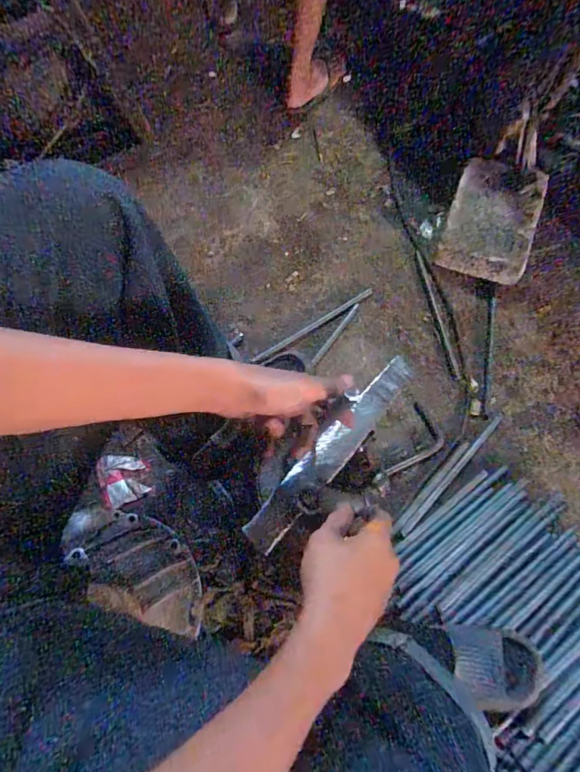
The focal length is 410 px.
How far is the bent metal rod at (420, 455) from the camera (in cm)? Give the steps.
Opposite edges: (420, 405), (390, 478)
Actual span ≈ 16.4 cm
Span in pixels = √((420 − 390)² + (478 − 405)²) = 79 px
Depth = focal length × actual span ÷ span in pixels = 410 × 16.4 ÷ 79 = 85.1 cm
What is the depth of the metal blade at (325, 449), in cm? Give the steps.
Opposite edges: (405, 361), (260, 553)
Actual span ≈ 29.6 cm
Span in pixels = √((405 − 260)² + (553 − 361)²) = 241 px
Depth = focal length × actual span ÷ span in pixels = 410 × 29.6 ÷ 241 = 50.4 cm
